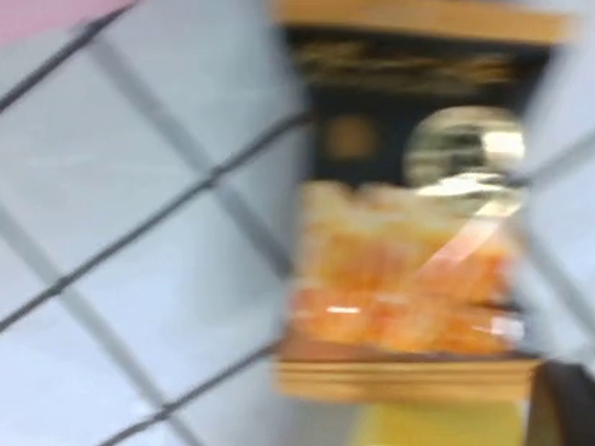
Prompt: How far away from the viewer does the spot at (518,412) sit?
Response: 205 mm

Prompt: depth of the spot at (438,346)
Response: 203 mm

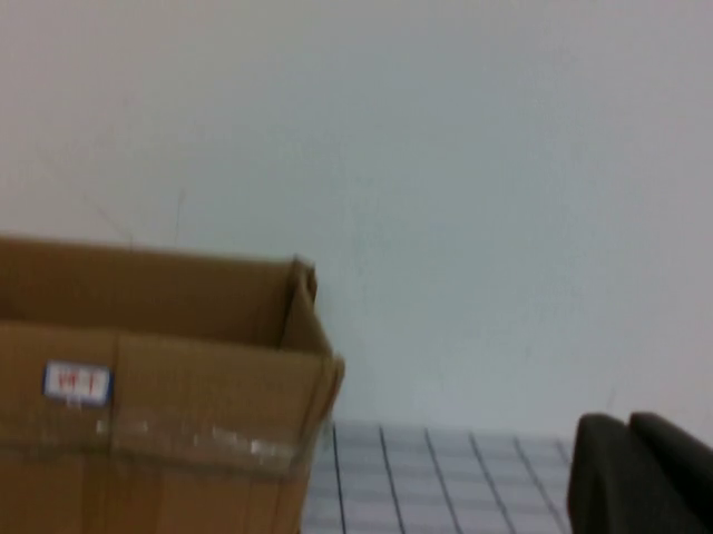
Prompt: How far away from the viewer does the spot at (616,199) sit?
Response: 635 mm

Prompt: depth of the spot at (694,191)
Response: 640 mm

